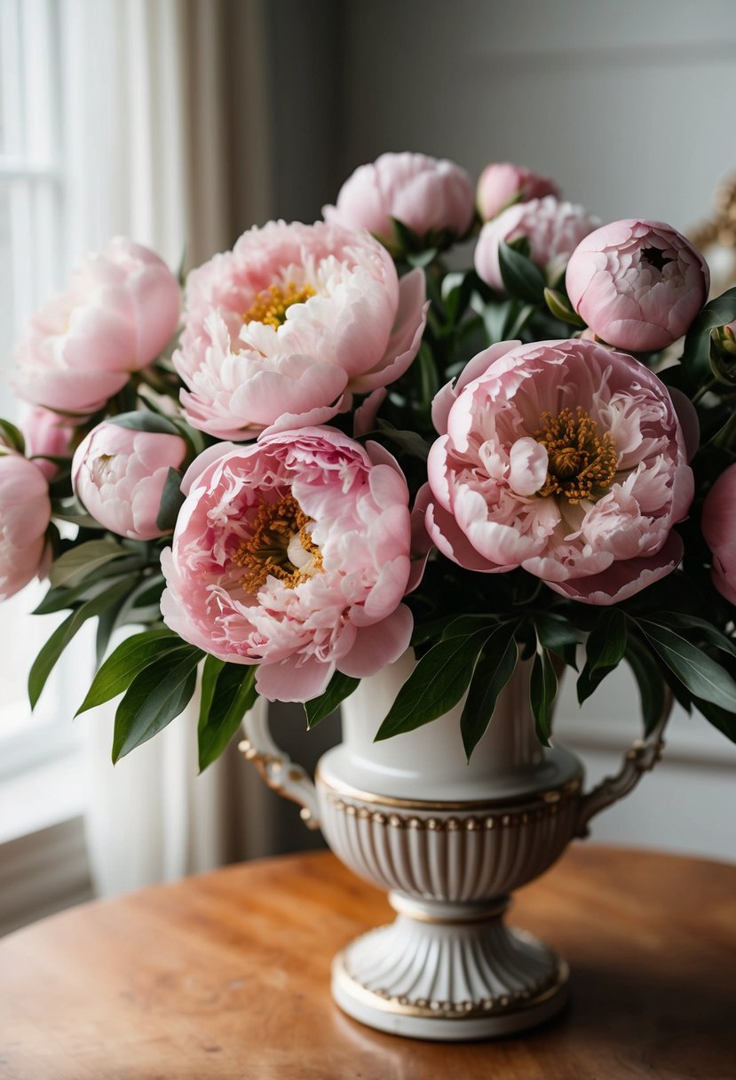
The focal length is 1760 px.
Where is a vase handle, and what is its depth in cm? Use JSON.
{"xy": [626, 773], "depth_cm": 104.9}
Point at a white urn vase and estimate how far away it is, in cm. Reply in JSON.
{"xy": [445, 856], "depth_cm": 98.6}
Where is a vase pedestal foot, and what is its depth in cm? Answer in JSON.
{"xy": [449, 973], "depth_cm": 102.4}
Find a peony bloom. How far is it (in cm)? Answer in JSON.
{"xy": [293, 559], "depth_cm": 85.6}
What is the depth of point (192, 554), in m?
0.848
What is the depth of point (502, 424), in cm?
85.0
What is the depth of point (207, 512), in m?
0.848
